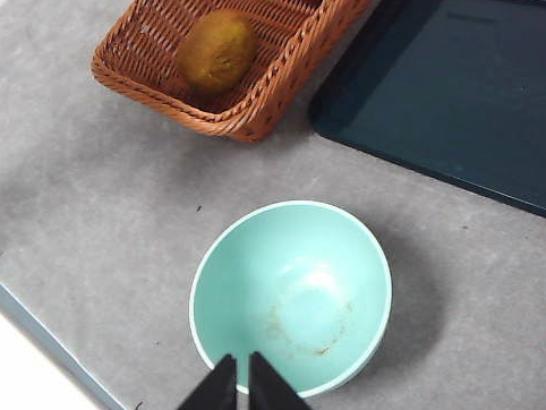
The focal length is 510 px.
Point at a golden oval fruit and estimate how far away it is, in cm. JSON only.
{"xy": [218, 48], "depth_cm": 41.0}
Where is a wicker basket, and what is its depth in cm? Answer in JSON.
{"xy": [264, 90], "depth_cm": 35.5}
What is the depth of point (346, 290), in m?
0.334
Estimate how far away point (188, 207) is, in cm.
41.8
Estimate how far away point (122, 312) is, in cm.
39.8
